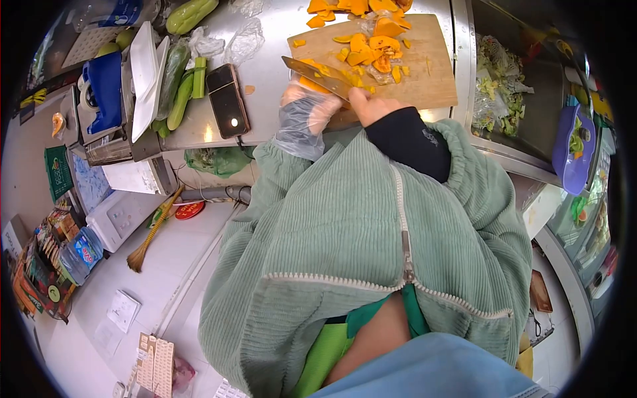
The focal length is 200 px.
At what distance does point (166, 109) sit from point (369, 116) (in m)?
0.416

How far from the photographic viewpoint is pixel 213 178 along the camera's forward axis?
1596 mm

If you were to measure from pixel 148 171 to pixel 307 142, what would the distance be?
0.525 meters

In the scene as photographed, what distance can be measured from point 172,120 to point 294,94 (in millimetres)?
353

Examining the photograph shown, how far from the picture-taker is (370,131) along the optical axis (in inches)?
10.09

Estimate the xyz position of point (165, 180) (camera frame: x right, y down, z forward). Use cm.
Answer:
(-46.0, -6.3, 51.3)

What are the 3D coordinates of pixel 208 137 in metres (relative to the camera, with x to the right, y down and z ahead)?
(-0.251, -0.154, 0.431)

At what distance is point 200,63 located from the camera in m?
0.316

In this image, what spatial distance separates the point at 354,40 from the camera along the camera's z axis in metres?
0.271

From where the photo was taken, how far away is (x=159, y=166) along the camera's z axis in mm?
479

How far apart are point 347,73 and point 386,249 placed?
1.017 feet

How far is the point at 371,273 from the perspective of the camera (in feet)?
0.500

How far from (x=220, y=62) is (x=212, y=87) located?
0.165 meters

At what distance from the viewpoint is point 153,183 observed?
1.623 feet

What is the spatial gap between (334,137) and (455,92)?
0.272m

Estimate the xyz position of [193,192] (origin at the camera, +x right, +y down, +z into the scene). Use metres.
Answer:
(-1.084, -0.079, 1.629)

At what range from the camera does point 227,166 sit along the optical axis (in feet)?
4.108

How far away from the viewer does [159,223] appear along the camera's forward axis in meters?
1.344
